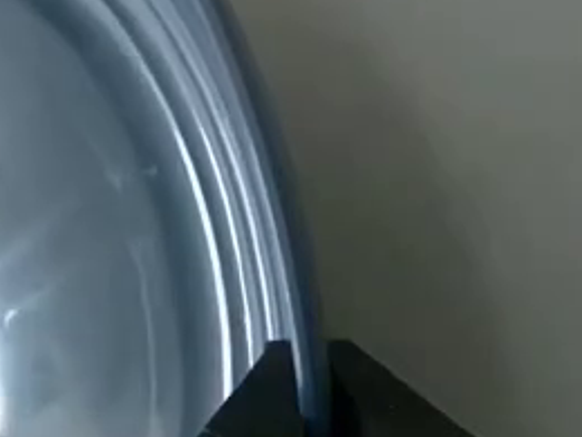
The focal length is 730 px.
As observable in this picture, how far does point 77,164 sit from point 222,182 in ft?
0.112

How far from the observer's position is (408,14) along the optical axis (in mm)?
131

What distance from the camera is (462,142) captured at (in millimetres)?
124

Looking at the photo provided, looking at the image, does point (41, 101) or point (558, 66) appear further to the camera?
point (41, 101)

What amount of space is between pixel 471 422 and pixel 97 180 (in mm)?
78

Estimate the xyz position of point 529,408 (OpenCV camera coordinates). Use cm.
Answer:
(3.7, 3.0, 11.5)

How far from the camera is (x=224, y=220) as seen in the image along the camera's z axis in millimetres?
117

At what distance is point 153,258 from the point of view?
0.127 meters

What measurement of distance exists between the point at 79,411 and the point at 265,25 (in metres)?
0.085

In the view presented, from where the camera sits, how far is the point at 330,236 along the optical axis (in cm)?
13.7

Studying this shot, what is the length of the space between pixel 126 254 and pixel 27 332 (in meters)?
0.029

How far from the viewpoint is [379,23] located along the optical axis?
134mm

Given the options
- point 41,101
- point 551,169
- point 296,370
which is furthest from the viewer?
point 41,101

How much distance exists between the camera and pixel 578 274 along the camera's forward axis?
0.368ft

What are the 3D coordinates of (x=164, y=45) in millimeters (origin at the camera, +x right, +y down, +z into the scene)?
(-21, -28, 119)

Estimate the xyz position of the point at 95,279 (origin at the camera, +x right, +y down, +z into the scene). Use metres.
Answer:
(-0.037, 0.011, 0.133)

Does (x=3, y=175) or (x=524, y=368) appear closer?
(x=524, y=368)

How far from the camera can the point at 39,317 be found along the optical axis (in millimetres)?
138

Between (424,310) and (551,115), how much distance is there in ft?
0.124

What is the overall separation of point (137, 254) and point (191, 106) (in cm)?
2.9

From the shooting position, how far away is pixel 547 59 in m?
0.117

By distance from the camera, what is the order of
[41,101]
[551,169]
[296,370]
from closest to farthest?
[296,370]
[551,169]
[41,101]

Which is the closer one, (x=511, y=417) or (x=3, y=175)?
(x=511, y=417)
